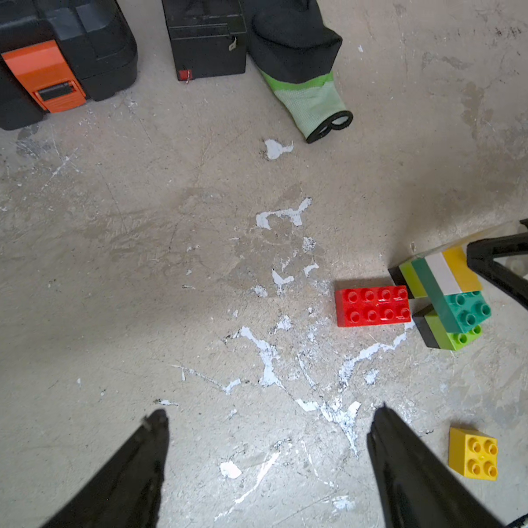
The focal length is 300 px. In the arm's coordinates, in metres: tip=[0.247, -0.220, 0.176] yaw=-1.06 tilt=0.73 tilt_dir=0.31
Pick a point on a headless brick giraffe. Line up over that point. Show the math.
Headless brick giraffe: at (448, 292)
Going straight down, the gripper lands at: (243, 370)
Offset right in the image ≈ 0.145 m
Offset up in the image ≈ 0.056 m
Image right, in the arm's axes = (cos(yaw), sin(yaw)) = (cos(-1.06), sin(-1.06)) = (0.489, -0.872)
Image up, in the arm's axes = (-sin(yaw), cos(yaw)) = (0.872, 0.489)
Move = offset right × image right + offset up × image up = 0.145 × (0.489, -0.872) + 0.056 × (0.872, 0.489) = (0.120, -0.099) m
Target = tip + move = (0.247, -0.220) + (0.120, -0.099) = (0.367, -0.319) m
Length of the move = √(0.120² + (-0.099)²) = 0.156 m
Lined up before moving (within 0.02 m)? 0.156 ≥ 0.02, so no
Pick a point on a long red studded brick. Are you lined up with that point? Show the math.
Long red studded brick: at (372, 305)
Going straight down, the gripper lands at: (243, 370)
Offset right in the image ≈ 0.113 m
Offset up in the image ≈ 0.052 m
Image right, in the arm's axes = (cos(yaw), sin(yaw)) = (cos(-1.06), sin(-1.06)) = (0.489, -0.872)
Image up, in the arm's axes = (-sin(yaw), cos(yaw)) = (0.872, 0.489)
Move = offset right × image right + offset up × image up = 0.113 × (0.489, -0.872) + 0.052 × (0.872, 0.489) = (0.101, -0.073) m
Target = tip + move = (0.247, -0.220) + (0.101, -0.073) = (0.348, -0.293) m
Length of the move = √(0.101² + (-0.073)²) = 0.125 m
Lined up (within 0.02 m)? 0.125 ≥ 0.02, so no
